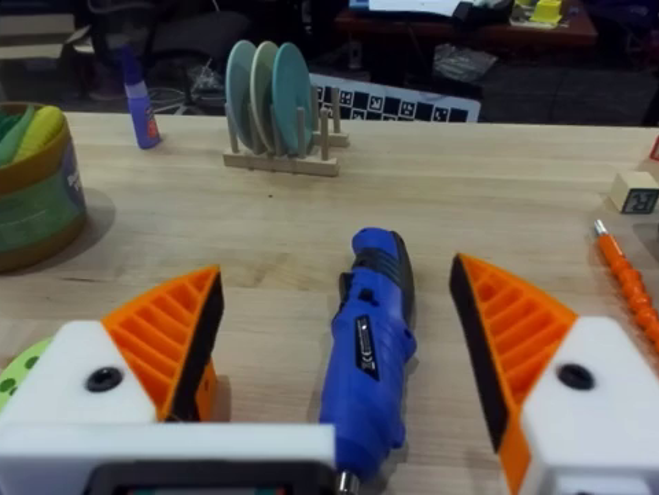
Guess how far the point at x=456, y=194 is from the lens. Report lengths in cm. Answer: Around 51.3 cm.
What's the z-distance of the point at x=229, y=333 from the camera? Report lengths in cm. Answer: Around 37.3 cm.
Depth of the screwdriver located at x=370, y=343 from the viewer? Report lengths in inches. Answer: Around 12.2 in.
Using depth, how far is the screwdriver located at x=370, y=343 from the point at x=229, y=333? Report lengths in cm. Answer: Around 11.7 cm.
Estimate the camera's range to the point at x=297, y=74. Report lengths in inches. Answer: Around 20.2 in.
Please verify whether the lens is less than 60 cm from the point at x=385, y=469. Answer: Yes.
